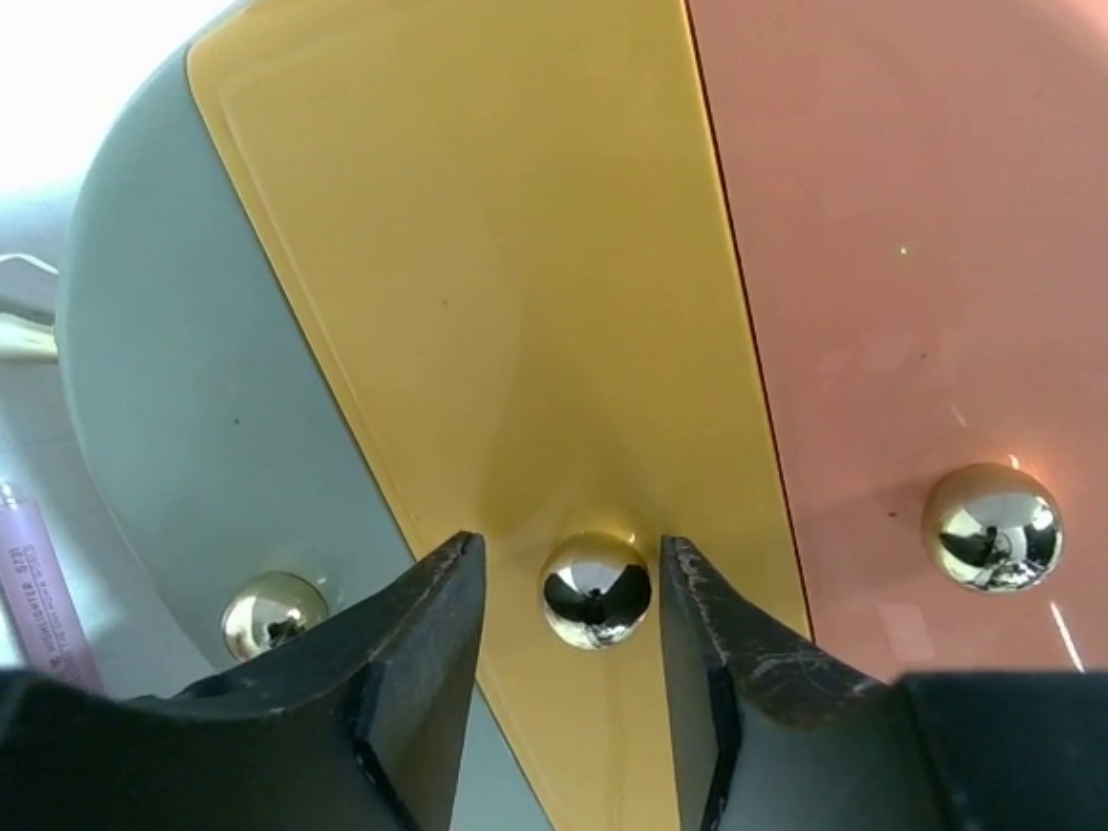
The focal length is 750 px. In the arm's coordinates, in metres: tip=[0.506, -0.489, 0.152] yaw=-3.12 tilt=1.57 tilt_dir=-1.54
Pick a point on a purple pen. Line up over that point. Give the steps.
Purple pen: pixel (41, 606)
Where the gripper would land: (569, 550)
Offset right in the image: about -0.011 m
Offset up in the image: about 0.004 m
Image right, in the arm's axes = (cos(yaw), sin(yaw)) = (cos(-3.12), sin(-3.12)) = (-1.000, -0.022)
Image up, in the arm's axes = (-sin(yaw), cos(yaw)) = (0.022, -1.000)
Move = offset right * image right + offset up * image up = -0.011 * (-1.000, -0.022) + 0.004 * (0.022, -1.000) = (0.011, -0.004) m
Target = tip + move = (0.506, -0.489) + (0.011, -0.004) = (0.517, -0.493) m
Length of the move = sqrt(0.011^2 + (-0.004)^2) = 0.012 m
Already lined up (within 0.02 m)? 0.012 < 0.02, so yes
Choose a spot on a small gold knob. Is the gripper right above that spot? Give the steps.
Small gold knob: pixel (990, 520)
Where the gripper would land: (569, 550)
Offset right in the image: about 0.004 m
Offset up in the image: about -0.007 m (measured in the arm's xy plane; from this camera angle, the point appears above the landing spot)
Image right, in the arm's axes = (cos(yaw), sin(yaw)) = (cos(-3.12), sin(-3.12)) = (-1.000, -0.022)
Image up, in the arm's axes = (-sin(yaw), cos(yaw)) = (0.022, -1.000)
Move = offset right * image right + offset up * image up = 0.004 * (-1.000, -0.022) + (-0.007) * (0.022, -1.000) = (-0.004, 0.007) m
Target = tip + move = (0.506, -0.489) + (-0.004, 0.007) = (0.502, -0.482) m
Length of the move = sqrt((-0.004)^2 + 0.007^2) = 0.008 m
Lined up (within 0.02 m)? 0.008 < 0.02, so yes
